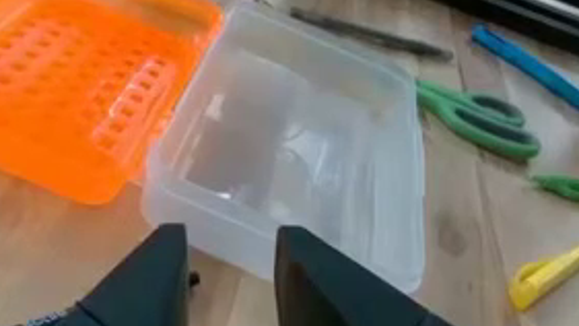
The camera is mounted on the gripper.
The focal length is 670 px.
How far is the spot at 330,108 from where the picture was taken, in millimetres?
465
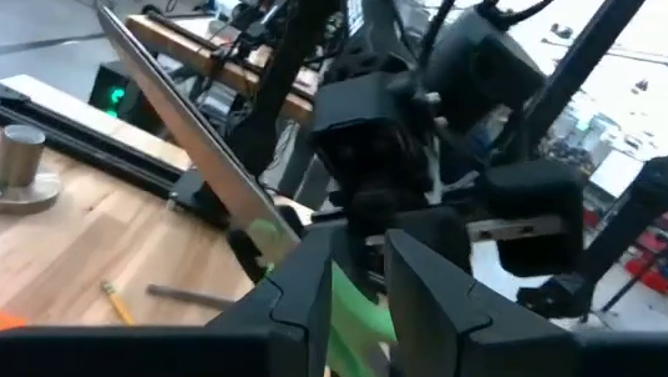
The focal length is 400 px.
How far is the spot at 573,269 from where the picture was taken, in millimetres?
207
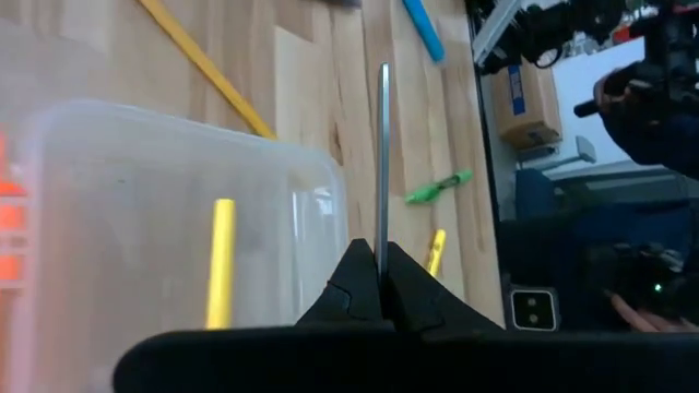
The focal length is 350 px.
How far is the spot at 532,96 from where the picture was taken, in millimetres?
2908
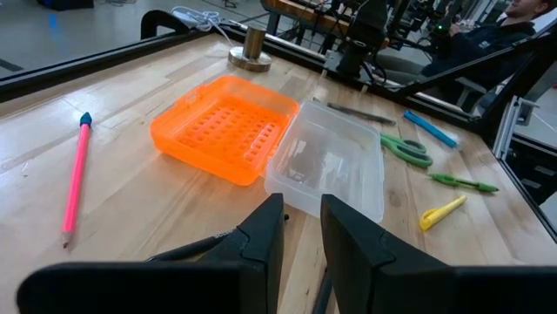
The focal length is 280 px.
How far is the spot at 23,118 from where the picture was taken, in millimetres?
302
